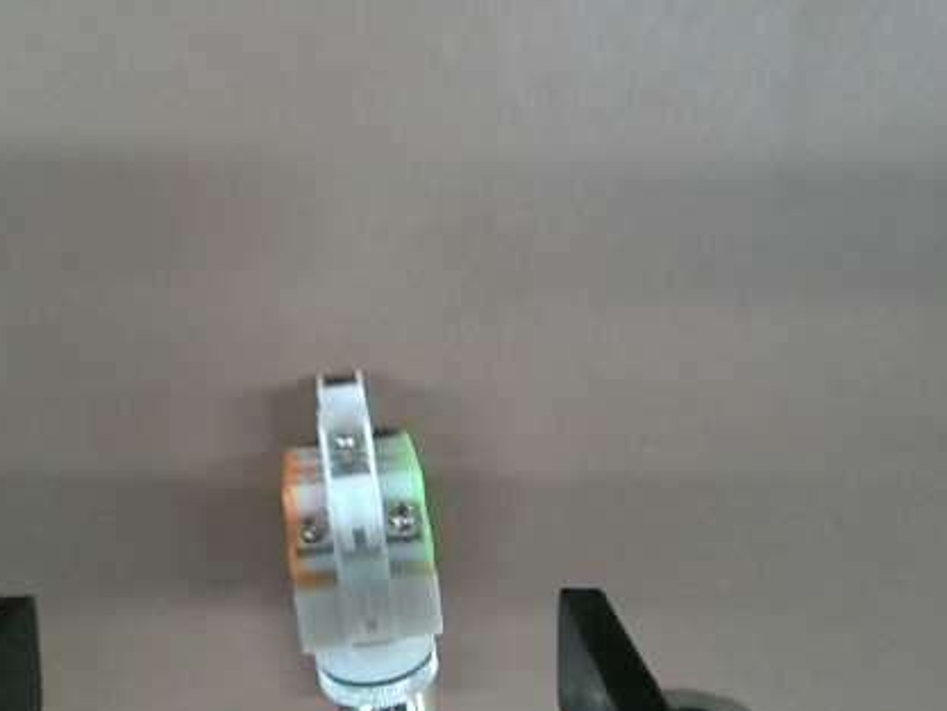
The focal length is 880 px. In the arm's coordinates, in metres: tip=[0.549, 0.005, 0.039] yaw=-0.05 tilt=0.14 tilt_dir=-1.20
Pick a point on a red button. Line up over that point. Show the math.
Red button: pixel (357, 571)
Spot straight below the gripper: (303, 572)
Error right in the picture ≈ 0.011 m
Error up in the picture ≈ 0.001 m
Picture right, in the arm's axes = (cos(yaw), sin(yaw)) = (cos(-0.05), sin(-0.05)) = (0.999, -0.050)
Picture up, in the arm's axes = (-sin(yaw), cos(yaw)) = (0.050, 0.999)
Move = error right × picture right + error up × picture up = 0.011 × (0.999, -0.050) + 0.001 × (0.050, 0.999) = (0.011, 0.000) m
Goal = tip + move = (0.549, 0.005) + (0.011, 0.000) = (0.560, 0.005) m
Length of the move = √(0.011² + 0.000²) = 0.011 m
Already lined up (within 0.02 m)? 0.011 < 0.02, so yes
